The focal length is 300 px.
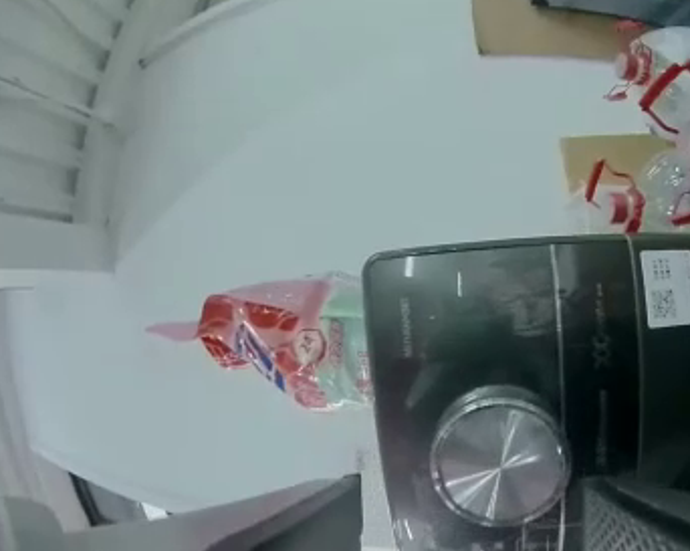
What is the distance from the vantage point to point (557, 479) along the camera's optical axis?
8.8 centimetres

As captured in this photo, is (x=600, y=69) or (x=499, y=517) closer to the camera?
(x=499, y=517)

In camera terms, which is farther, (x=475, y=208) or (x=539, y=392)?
(x=475, y=208)

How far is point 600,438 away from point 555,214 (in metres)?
0.878

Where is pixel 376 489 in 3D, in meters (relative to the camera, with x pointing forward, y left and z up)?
(0.914, -0.060, -0.737)

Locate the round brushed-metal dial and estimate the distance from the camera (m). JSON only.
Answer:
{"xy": [499, 455], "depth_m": 0.102}

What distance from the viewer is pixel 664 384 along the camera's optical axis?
82mm

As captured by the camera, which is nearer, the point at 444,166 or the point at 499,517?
the point at 499,517

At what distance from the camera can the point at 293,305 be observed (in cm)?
25.8

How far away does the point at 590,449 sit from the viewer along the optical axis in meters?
0.095

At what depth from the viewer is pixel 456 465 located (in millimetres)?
110

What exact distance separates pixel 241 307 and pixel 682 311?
0.312 metres

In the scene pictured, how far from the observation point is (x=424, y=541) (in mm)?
126

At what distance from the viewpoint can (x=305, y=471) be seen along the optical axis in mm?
1017

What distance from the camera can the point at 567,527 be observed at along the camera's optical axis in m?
0.092

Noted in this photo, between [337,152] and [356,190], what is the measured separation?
6.32 inches

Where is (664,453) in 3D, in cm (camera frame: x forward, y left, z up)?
(7.5, -14.9, -8.5)

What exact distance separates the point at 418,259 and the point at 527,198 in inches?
33.42
